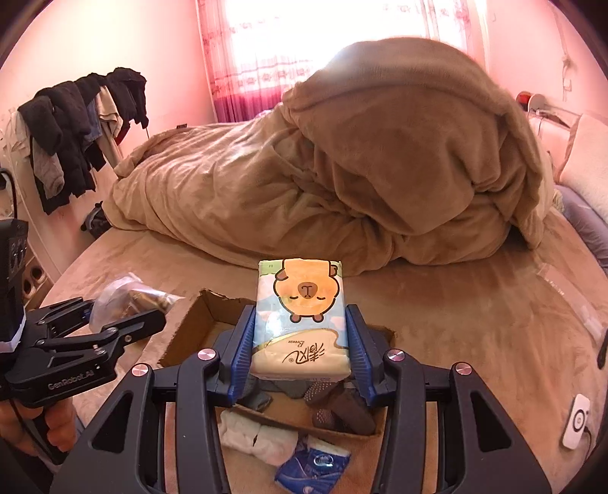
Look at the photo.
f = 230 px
**Question:** What is the distance between the spot at pixel column 265, row 182 and the tissue pack at column 300, row 315, measured point to point (cm)?
**Answer:** 30.0

**Question:** i need the depth for the tissue pack at column 300, row 315
(Unit: cm)
**Answer:** 10.8

**Question:** In terms of distance from the camera, by what margin does the spot at pixel column 265, row 182 exceed the white cloth at column 258, row 436 (cm)?
**Answer:** 18.5

**Question:** Relative to the camera, is the spot at pixel column 208, row 311 farther off than the spot at pixel column 226, row 172?
**Answer:** No.

